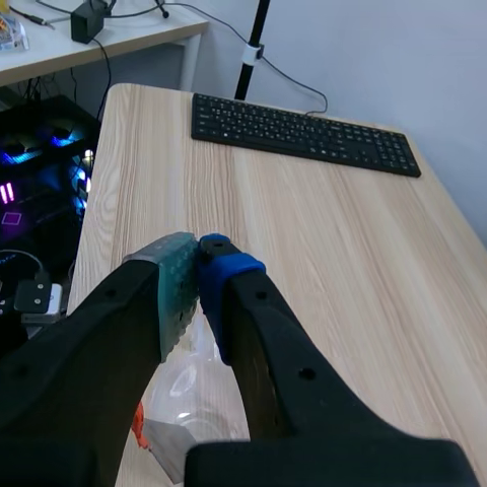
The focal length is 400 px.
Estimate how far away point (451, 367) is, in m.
0.450
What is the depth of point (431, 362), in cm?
44.8
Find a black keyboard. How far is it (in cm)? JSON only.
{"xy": [228, 122], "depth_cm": 65.1}
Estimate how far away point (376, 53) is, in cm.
76.1
